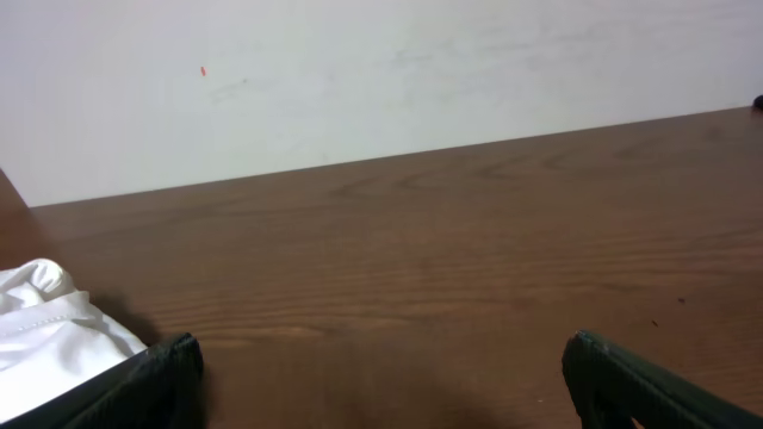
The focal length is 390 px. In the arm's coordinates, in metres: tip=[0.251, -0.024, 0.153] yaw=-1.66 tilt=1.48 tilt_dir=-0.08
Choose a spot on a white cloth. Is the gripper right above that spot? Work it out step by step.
White cloth: at (64, 341)
Where the gripper would land: below the image
Gap right in the image ~ -0.185 m
Gap up in the image ~ 0.081 m
Image right, in the arm's axes = (cos(yaw), sin(yaw)) = (cos(-1.66), sin(-1.66)) = (-0.089, -0.996)
Image up, in the arm's axes = (-sin(yaw), cos(yaw)) = (0.996, -0.089)
Move = gap right * image right + gap up * image up = -0.185 * (-0.089, -0.996) + 0.081 * (0.996, -0.089) = (0.097, 0.177) m
Target = tip + move = (0.251, -0.024) + (0.097, 0.177) = (0.348, 0.153) m
Distance to move = sqrt(0.097**2 + 0.177**2) = 0.202 m
Lined up (within 0.02 m)? 0.202 >= 0.02, so no
